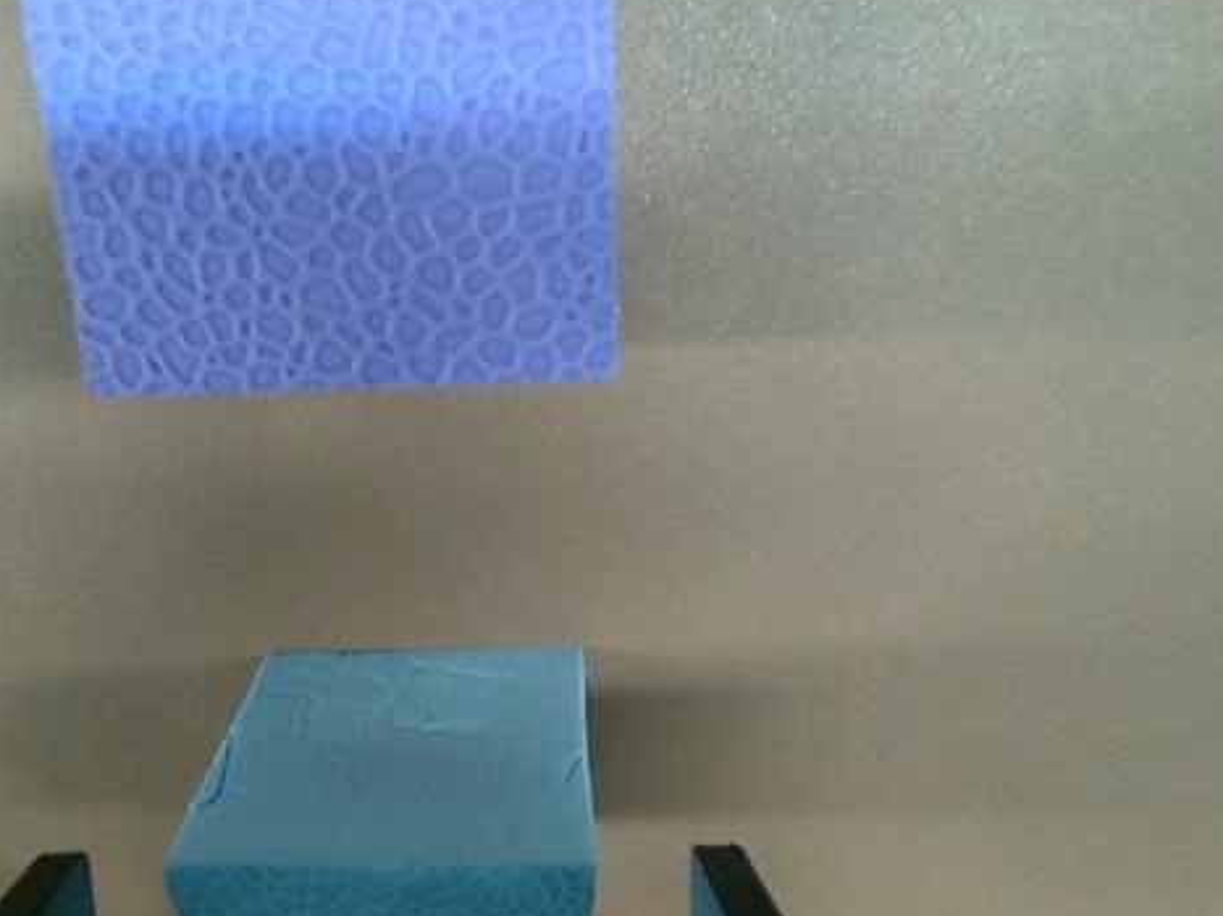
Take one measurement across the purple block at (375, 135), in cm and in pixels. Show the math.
Actual size ≈ 5.5 cm
Opposite edges: (47, 138), (611, 134)
Apparent size = sqrt((611 - 47)^2 + (138 - 134)^2) = 564 px
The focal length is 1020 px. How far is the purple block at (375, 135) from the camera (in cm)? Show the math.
Distance = focal length * actual size / apparent size = 1020 * 5.5 / 564 = 9.9 cm
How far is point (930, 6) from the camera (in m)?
0.147
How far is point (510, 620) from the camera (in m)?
0.184
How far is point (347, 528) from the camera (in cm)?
18.0
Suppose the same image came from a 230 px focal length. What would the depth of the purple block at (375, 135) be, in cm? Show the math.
Distance = focal length * actual size / apparent size = 230 * 5.5 / 564 = 2.2 cm
